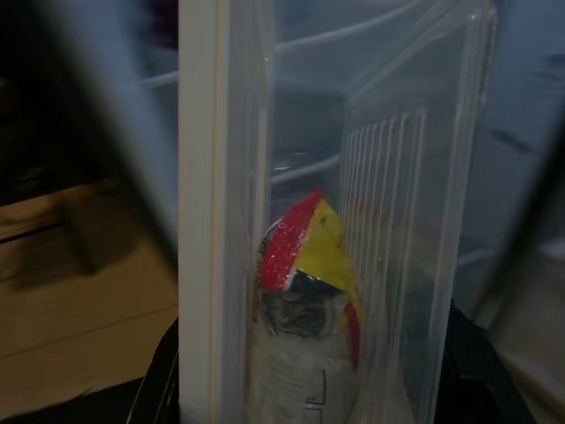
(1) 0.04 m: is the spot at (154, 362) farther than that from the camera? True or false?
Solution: True.
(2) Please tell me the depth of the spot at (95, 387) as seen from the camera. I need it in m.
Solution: The spot at (95, 387) sits about 0.877 m away.
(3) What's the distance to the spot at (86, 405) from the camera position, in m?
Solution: Maybe 0.851 m.
